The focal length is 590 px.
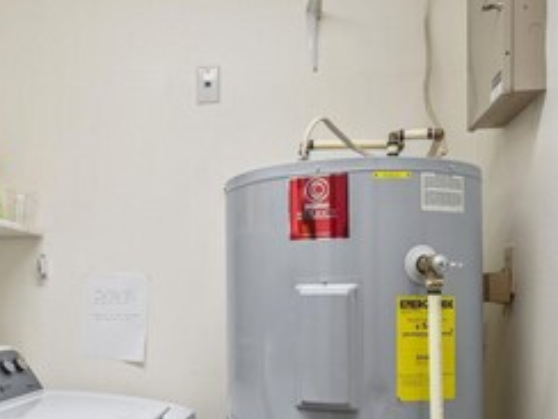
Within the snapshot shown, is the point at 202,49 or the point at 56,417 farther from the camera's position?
the point at 202,49

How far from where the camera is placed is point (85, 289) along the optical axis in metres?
2.00

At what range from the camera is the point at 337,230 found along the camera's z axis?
133cm

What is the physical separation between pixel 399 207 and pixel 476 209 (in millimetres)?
204

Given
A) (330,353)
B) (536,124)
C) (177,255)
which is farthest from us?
(177,255)

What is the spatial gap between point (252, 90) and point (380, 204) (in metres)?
0.91

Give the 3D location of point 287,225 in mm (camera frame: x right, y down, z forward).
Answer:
(5, 42, 1360)

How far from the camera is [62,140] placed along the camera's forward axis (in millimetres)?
2087

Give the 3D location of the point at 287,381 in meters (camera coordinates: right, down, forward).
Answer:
(0.01, 0.39, 1.32)

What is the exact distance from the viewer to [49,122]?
6.89 feet

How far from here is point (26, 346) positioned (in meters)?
1.98

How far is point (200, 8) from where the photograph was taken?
2148mm

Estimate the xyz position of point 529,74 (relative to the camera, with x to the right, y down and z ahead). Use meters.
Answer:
(0.53, -0.28, 1.52)

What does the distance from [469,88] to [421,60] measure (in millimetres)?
294

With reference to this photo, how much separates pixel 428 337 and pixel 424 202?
0.95 feet

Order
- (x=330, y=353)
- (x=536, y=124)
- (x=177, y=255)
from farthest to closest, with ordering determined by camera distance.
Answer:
(x=177, y=255)
(x=536, y=124)
(x=330, y=353)

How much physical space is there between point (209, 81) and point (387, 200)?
980 mm

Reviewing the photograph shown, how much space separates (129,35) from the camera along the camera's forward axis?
2144 millimetres

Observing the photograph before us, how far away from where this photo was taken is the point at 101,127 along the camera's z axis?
2.09m

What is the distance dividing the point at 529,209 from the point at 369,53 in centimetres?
79

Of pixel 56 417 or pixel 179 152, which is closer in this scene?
pixel 56 417

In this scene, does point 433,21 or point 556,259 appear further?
point 433,21

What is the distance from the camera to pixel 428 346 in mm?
1270
